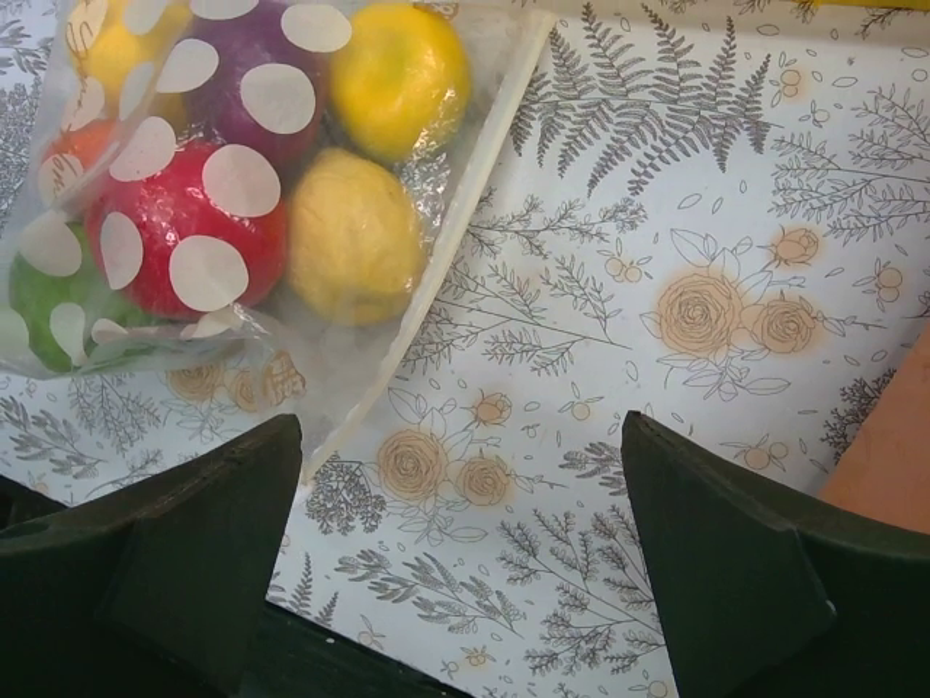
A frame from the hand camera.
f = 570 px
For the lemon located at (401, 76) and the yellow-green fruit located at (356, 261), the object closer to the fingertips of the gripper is the yellow-green fruit.
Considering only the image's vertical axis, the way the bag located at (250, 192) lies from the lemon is down.
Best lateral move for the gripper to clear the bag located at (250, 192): right.
